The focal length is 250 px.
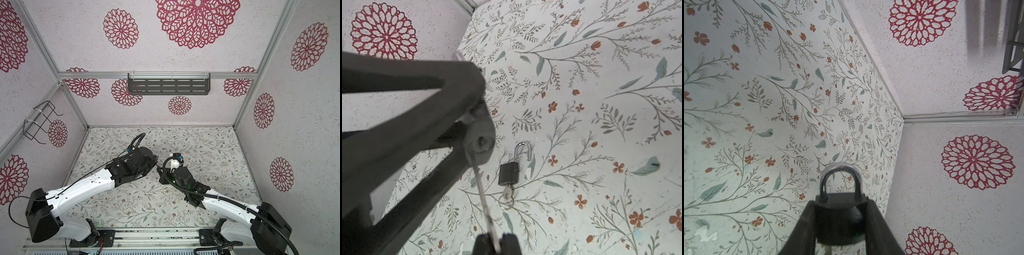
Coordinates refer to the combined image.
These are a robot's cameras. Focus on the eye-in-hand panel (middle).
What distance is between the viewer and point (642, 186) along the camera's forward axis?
0.258 meters

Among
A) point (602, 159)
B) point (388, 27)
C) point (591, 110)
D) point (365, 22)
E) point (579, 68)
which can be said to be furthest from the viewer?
point (388, 27)

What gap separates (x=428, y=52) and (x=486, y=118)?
27.55 inches

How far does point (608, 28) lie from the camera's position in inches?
14.40

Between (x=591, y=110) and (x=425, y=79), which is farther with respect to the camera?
(x=591, y=110)

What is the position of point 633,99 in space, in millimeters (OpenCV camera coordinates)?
(141, -32, 300)

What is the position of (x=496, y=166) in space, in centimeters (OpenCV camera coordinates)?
(-2.5, 5.6, 40.3)

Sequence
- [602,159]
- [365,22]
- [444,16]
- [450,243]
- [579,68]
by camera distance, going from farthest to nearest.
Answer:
[444,16] → [365,22] → [450,243] → [579,68] → [602,159]

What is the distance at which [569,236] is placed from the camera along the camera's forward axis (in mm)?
287

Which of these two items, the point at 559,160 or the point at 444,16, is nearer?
the point at 559,160

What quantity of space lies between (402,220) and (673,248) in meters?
0.226

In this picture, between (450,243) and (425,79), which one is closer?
(425,79)

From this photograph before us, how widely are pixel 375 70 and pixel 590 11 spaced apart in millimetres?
400

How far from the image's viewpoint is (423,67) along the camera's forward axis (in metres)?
0.093

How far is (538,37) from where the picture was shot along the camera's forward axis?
0.469m

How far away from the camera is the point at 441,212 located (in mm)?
448

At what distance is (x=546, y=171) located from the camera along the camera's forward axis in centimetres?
34.0

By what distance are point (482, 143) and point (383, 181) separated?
1.74 inches

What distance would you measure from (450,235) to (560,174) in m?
0.210

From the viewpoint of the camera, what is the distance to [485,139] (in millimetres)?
108

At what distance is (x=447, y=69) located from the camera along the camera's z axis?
0.095 meters

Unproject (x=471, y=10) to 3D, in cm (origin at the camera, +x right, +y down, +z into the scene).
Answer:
(-13.4, -36.5, 79.6)

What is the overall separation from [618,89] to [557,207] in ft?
0.508
